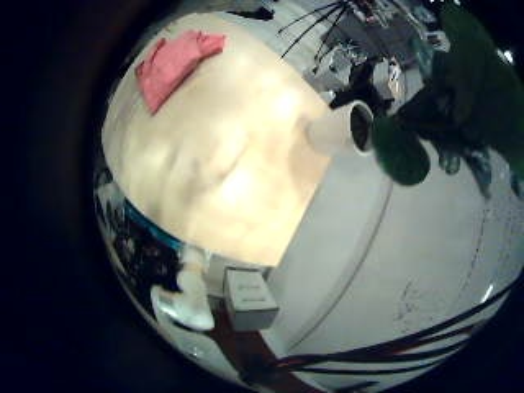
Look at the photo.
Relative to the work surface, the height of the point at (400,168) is 372 mm.
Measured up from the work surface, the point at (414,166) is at 391 mm.
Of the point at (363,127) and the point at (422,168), the point at (363,127) is lower.
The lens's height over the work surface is 427 mm.
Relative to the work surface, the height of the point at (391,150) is 359 mm.
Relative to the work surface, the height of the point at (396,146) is 362 mm.
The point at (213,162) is 0 mm above the work surface.
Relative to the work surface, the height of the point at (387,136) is 351 mm.
